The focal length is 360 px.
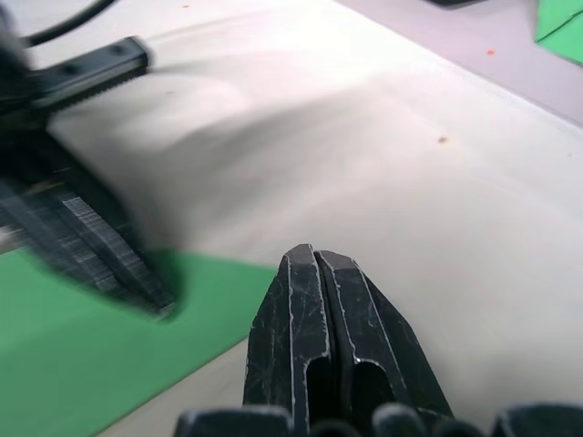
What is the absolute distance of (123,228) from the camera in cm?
10.6

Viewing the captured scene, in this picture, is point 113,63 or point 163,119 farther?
point 163,119

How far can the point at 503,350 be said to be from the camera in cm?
9.5

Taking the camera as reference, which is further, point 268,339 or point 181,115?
point 181,115

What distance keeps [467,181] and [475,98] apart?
0.058 meters

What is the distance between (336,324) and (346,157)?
0.093 metres

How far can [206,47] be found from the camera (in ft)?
0.676

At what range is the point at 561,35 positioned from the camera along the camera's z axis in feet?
0.619

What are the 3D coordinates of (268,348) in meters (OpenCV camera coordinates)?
(-0.004, 0.023, 0.062)

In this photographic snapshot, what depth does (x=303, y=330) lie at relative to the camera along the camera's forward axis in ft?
0.206

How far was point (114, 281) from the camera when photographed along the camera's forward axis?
0.103 metres

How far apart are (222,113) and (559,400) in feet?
0.516

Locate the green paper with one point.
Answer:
[82, 363]

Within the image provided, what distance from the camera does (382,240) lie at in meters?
0.119

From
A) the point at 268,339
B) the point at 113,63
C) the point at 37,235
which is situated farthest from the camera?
the point at 113,63

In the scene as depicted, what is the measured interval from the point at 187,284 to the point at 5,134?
71mm

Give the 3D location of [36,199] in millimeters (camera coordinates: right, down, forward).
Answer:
(-75, -5, 103)

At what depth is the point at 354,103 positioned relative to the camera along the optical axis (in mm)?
169
